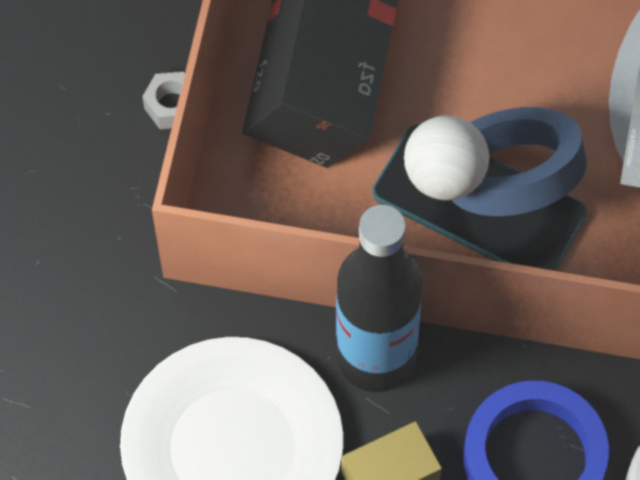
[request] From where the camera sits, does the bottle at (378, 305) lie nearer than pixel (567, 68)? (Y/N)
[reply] Y
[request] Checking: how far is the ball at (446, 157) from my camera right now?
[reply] Approx. 1.65m
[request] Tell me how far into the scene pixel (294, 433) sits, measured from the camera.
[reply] Approx. 1.69m
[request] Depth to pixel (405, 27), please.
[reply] Approx. 1.83m
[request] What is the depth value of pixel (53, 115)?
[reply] Approx. 1.81m
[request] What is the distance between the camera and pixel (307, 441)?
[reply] Approx. 1.68m
